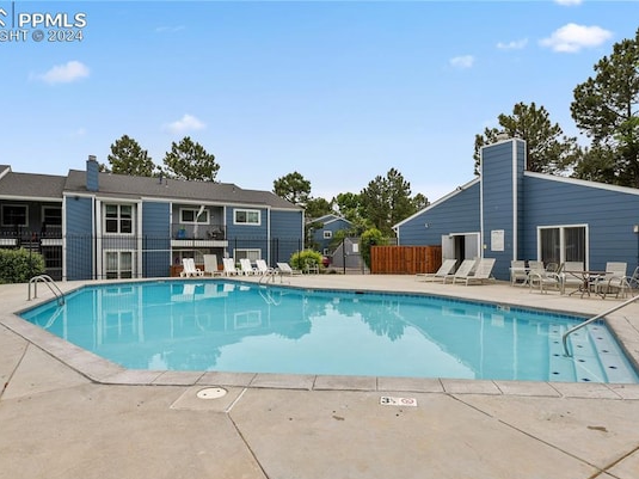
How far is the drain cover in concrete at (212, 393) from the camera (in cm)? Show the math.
Edge pixels: (196, 394), (227, 392)
True size ≈ 26.4 cm
Size in the image = √((227 − 196)² + (394 − 392)²) = 31 px
Focal length ≈ 400 px
Distance = focal length × true size / size in the image = 400 × 26.4 / 31 = 340.6 cm
